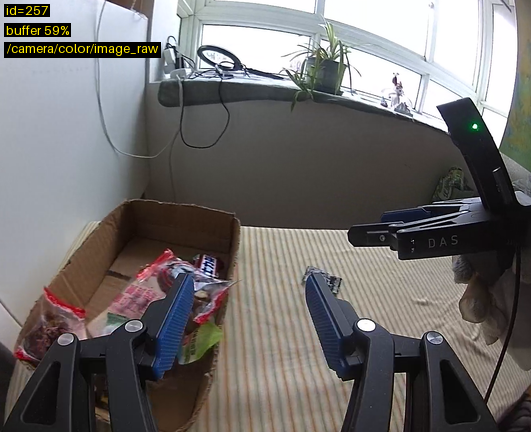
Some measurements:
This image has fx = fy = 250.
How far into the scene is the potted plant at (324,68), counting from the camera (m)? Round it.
around 0.61 m

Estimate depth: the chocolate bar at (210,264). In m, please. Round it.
around 0.26 m

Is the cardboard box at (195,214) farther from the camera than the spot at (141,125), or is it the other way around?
the spot at (141,125)

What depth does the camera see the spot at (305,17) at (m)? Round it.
around 1.04 m

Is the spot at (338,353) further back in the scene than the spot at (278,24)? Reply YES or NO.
NO

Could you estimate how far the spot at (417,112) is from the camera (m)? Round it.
around 1.43 m

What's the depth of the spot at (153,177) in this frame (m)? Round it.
around 0.70 m

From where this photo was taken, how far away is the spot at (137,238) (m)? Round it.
around 0.32 m

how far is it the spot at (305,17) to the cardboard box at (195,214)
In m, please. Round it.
around 1.38 m

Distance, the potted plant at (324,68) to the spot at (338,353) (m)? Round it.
around 0.74 m

